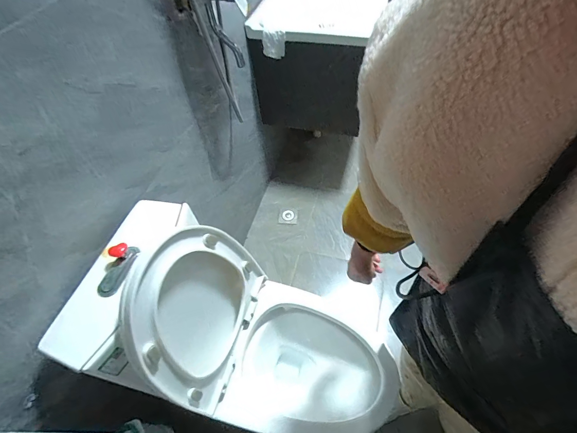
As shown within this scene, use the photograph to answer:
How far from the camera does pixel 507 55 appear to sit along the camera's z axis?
152 millimetres

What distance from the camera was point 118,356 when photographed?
0.552 m

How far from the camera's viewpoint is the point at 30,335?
551mm

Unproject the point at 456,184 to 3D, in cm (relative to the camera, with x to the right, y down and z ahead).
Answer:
(10.7, -2.0, 19.9)

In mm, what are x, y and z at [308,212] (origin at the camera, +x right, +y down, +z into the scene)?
(104, -22, 1595)

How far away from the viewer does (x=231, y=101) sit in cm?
110.2

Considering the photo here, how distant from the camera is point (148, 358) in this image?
21.21 inches

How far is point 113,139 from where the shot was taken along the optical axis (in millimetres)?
638

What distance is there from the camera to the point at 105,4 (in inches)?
21.70

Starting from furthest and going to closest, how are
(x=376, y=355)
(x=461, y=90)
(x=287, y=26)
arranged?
1. (x=287, y=26)
2. (x=376, y=355)
3. (x=461, y=90)

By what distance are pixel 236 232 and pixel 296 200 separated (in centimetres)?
39.5

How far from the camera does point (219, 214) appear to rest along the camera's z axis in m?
1.191

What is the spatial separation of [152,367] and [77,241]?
0.284 meters

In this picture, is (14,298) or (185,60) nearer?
(14,298)

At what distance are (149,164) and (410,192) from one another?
70.9 cm

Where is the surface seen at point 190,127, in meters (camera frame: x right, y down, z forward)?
(-0.282, -0.256, 0.894)

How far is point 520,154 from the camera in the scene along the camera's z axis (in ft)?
0.571

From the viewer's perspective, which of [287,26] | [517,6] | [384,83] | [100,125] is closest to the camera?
[517,6]

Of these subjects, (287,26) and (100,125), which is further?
(287,26)

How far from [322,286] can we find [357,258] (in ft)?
2.606

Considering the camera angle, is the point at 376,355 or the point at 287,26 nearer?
the point at 376,355

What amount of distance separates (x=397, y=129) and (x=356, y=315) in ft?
3.973

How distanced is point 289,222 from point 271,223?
0.088 meters
